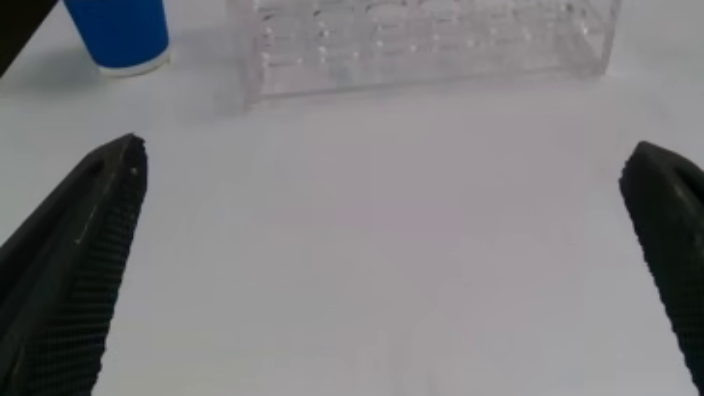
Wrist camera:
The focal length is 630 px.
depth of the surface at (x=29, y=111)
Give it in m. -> That's 0.432 m.
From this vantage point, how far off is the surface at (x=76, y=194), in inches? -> Roughly 3.8 in.
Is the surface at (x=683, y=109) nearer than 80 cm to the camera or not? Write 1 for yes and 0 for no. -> 1
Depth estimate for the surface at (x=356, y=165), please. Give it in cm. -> The surface at (x=356, y=165) sits about 36.1 cm away.
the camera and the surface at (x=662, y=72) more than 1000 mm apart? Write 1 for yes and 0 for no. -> 0
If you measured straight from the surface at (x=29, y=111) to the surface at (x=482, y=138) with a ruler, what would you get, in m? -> I get 0.312 m.
